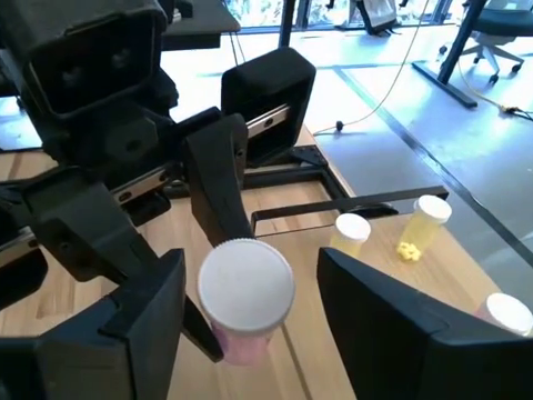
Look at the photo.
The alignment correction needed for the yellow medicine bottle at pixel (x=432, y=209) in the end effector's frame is 162 millimeters right and 55 millimeters down.
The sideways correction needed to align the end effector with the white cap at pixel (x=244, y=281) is 5 millimeters left.
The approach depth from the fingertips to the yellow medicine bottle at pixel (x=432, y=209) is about 178 millimeters.
